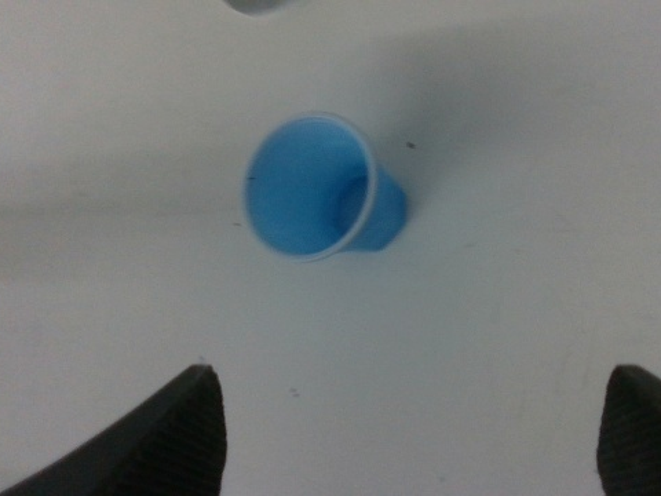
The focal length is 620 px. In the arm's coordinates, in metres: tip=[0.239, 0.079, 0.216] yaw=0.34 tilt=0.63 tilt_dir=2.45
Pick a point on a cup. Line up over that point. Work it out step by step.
Cup: pixel (313, 189)
Where the gripper would land: (540, 386)
Error right in the picture ~ -0.115 m
Error up in the picture ~ 0.107 m
Picture right, in the arm's axes = (cos(yaw), sin(yaw)) = (cos(0.34), sin(0.34)) = (0.943, 0.333)
Picture up, in the arm's axes = (-sin(yaw), cos(yaw)) = (-0.333, 0.943)
Move = error right * picture right + error up * picture up = -0.115 * (0.943, 0.333) + 0.107 * (-0.333, 0.943) = (-0.144, 0.063) m
Goal = tip + move = (0.239, 0.079) + (-0.144, 0.063) = (0.095, 0.142) m
Distance to move = sqrt((-0.144)**2 + 0.063**2) = 0.157 m
Lined up before moving (within 0.02 m)? 0.157 >= 0.02, so no
